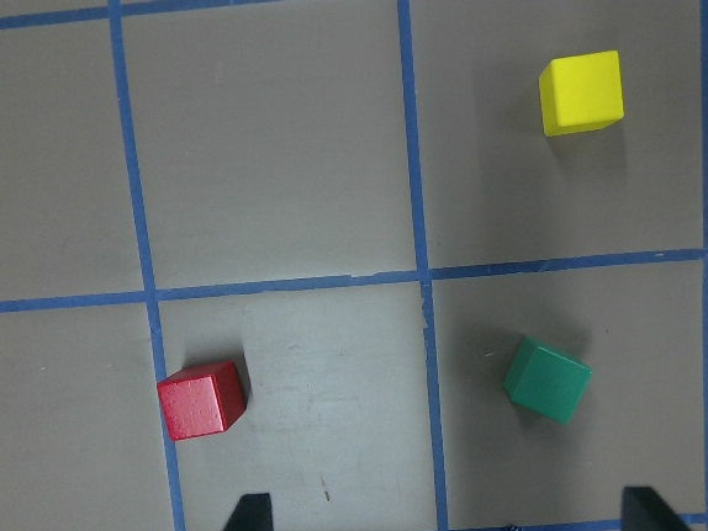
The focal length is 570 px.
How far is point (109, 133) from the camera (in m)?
0.483
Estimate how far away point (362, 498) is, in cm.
51.8
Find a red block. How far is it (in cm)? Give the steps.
Position in the image: (201, 399)
Edge pixels: (163, 410), (242, 390)
Apparent size = √((242 - 163)² + (410 - 390)²) = 81 px
Physical size ≈ 6.7 cm
Distance = focal length × physical size / apparent size = 570 × 6.7 / 81 = 47.1 cm
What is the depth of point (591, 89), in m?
0.424
